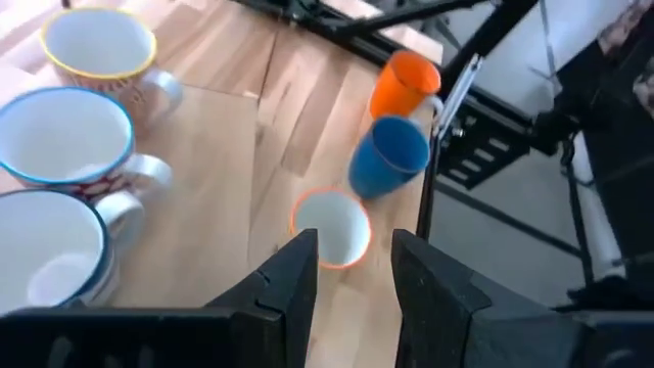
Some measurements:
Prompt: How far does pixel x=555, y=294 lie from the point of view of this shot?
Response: It's 173.8 cm away.

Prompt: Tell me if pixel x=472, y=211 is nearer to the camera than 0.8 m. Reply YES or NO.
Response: NO.

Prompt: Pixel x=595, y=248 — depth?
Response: Estimated at 203.2 cm.

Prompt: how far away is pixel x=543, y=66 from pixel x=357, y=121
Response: ~319.0 cm

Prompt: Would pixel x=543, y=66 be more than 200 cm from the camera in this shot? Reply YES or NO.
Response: YES.

